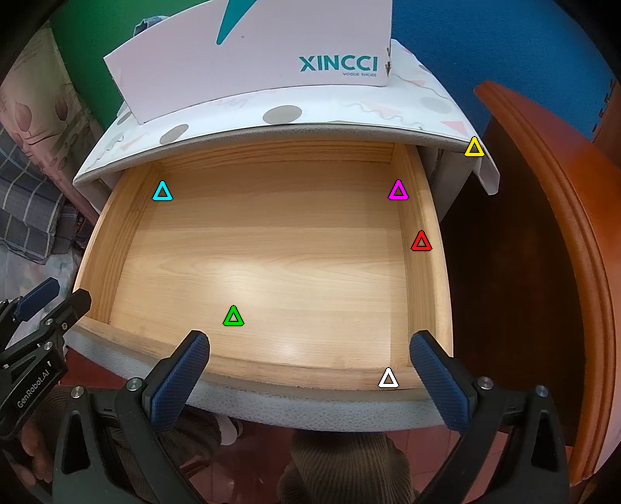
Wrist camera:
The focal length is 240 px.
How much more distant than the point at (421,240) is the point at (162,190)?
12 centimetres
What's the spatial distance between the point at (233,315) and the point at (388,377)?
16 centimetres
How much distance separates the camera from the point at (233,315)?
23 centimetres
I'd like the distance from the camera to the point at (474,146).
14 centimetres
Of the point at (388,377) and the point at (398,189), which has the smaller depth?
the point at (388,377)
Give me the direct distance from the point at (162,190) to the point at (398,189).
34 centimetres
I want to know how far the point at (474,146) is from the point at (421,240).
9 centimetres
